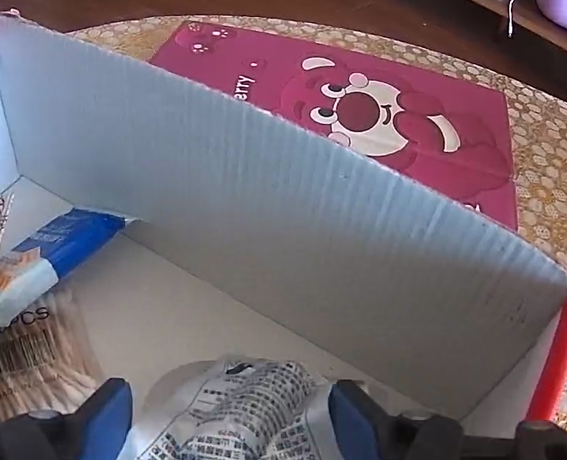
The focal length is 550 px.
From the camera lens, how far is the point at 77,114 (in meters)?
0.228

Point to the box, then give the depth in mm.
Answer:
(246, 201), 208 mm

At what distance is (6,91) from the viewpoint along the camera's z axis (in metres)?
0.243

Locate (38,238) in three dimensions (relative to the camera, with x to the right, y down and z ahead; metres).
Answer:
(-0.110, 0.003, 0.233)

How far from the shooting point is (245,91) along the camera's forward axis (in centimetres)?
34.3

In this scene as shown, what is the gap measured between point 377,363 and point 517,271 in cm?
8.6

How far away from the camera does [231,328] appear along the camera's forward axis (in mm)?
242

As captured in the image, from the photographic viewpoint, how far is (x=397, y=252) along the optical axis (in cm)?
18.3

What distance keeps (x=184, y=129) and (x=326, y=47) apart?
8.45 inches

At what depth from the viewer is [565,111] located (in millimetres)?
414

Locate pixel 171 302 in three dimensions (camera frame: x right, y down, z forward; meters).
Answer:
(-0.051, 0.033, 0.246)

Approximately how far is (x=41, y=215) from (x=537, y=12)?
4.989ft

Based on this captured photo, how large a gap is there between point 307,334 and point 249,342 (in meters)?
0.026

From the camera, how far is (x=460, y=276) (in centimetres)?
17.2

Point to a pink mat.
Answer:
(357, 113)

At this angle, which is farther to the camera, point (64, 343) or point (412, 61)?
point (412, 61)

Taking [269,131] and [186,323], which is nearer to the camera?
[269,131]

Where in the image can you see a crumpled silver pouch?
(239,445)

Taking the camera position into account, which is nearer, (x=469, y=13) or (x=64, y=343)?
(x=64, y=343)

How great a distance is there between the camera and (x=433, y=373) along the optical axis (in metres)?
0.209
